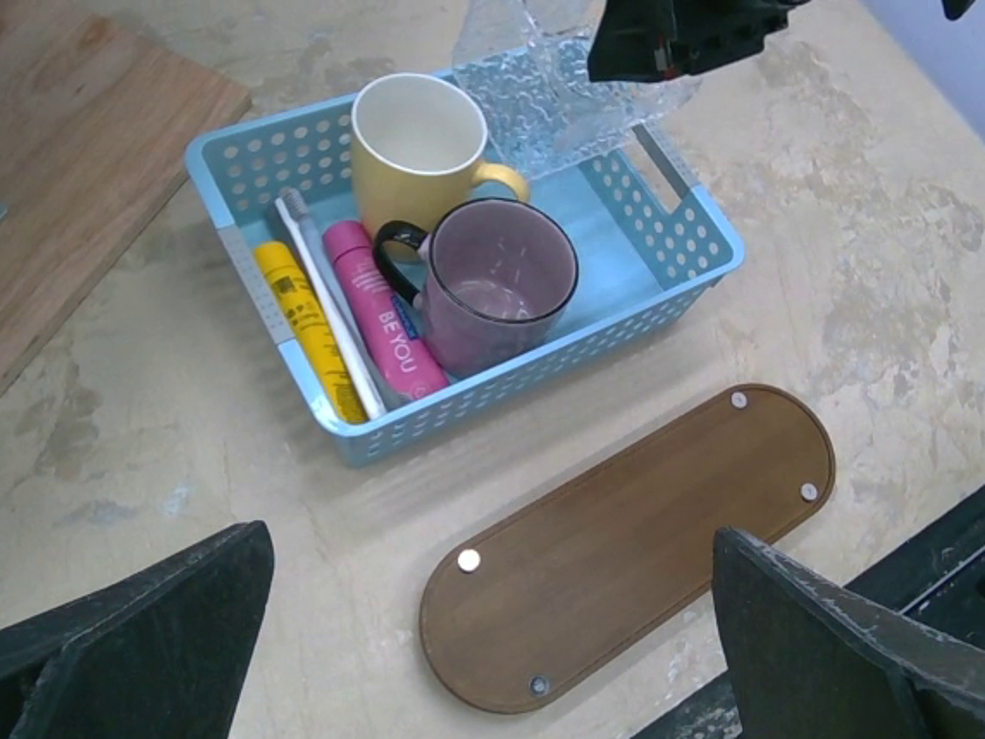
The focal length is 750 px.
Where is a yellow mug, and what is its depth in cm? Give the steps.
Pixel: (417, 121)
Edges: (412, 75), (446, 212)
Apparent size = sqrt((446 - 412)^2 + (212 - 75)^2) = 141 px
True size ≈ 8.9 cm
Distance = focal length * true size / apparent size = 750 * 8.9 / 141 = 47.3 cm
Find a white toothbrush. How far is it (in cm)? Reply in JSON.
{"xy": [290, 205], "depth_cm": 48.4}
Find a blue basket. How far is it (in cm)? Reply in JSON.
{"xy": [655, 254], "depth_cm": 55.1}
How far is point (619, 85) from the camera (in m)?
0.414
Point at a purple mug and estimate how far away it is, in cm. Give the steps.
Pixel: (498, 254)
Edges: (414, 306), (568, 238)
Apparent size = sqrt((568 - 414)^2 + (306 - 238)^2) = 168 px
True size ≈ 10.2 cm
Distance = focal length * true size / apparent size = 750 * 10.2 / 168 = 45.5 cm
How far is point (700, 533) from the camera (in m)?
0.466
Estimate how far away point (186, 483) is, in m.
0.435
